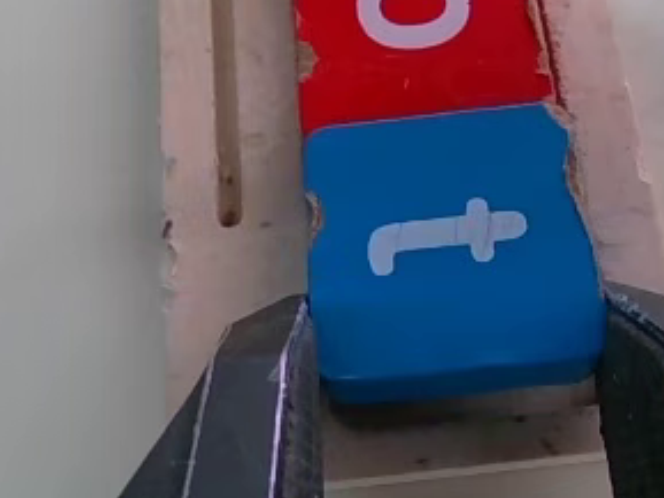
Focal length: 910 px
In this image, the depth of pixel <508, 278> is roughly 0.093 meters.
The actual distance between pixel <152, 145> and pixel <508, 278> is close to 0.055 meters.
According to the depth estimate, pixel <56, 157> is 0.124 meters from the camera.
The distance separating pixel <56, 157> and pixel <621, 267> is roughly 0.075 meters.
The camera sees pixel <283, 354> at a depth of 0.082 meters.
